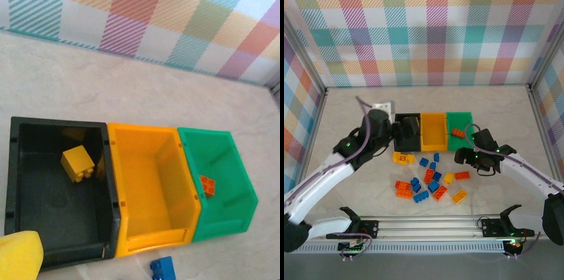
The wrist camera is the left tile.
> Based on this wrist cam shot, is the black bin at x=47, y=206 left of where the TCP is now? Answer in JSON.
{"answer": true}
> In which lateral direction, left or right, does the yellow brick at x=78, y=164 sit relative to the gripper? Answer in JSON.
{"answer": "left"}
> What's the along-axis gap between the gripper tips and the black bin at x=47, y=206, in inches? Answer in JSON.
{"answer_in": 8.0}
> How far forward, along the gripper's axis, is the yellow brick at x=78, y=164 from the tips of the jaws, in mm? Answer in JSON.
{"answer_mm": 242}
